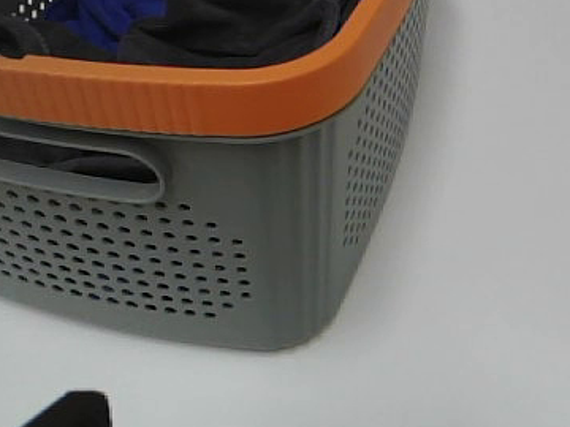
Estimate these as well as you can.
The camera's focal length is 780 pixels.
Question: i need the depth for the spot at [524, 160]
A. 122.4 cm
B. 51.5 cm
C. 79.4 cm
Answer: B.

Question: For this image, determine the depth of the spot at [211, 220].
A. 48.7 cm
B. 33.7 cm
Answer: B.

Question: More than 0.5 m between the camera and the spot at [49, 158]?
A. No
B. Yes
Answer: A.

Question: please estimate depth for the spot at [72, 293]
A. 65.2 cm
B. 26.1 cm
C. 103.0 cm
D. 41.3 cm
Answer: D.

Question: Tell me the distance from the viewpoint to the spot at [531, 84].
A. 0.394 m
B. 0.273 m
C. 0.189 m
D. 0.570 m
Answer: D.

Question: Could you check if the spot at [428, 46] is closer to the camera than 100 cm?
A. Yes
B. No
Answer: A.

